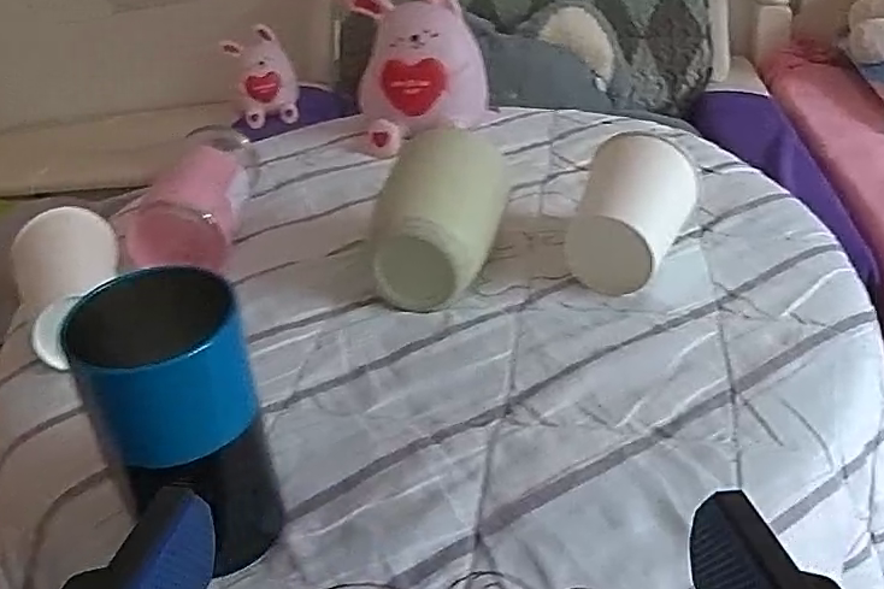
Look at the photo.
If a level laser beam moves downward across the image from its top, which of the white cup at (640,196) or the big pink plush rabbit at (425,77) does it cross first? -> The big pink plush rabbit
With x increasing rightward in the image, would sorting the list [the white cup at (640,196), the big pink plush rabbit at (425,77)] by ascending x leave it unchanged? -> No
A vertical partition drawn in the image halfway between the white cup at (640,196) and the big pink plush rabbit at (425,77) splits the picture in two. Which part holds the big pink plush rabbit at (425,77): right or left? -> Left
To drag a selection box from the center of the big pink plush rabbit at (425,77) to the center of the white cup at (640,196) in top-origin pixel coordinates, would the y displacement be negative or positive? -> Positive
